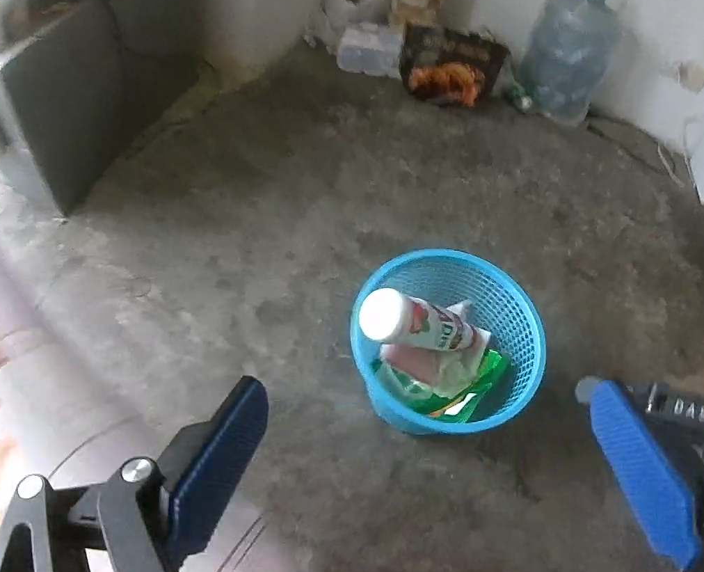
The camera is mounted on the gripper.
Which is nearer to us in this shot, the spot at [201, 65] or the spot at [399, 378]?
=> spot at [399, 378]
From the camera's point of view, how much farther is the spot at [652, 280] than the spot at [300, 323] in centimeters? Digits only.
=> 14.9
Estimate the real-world distance between the spot at [652, 280] and the spot at [533, 99]. Answer in centimeters. Digits only.
=> 67.5
What distance is the spot at [533, 99] from the camera at in centimeters? Digits only.
=> 117.3
camera to the spot at [600, 250] distance pls
Answer in centimeters. Digits only.
=> 92.1
